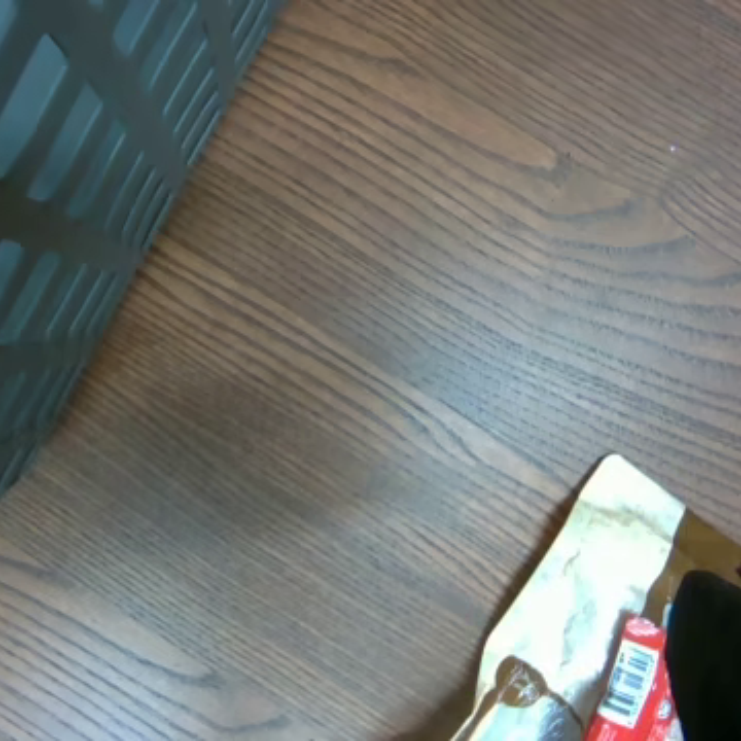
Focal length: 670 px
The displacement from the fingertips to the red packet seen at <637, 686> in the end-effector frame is 0.141 m to the right, 0.169 m down and 0.122 m forward.
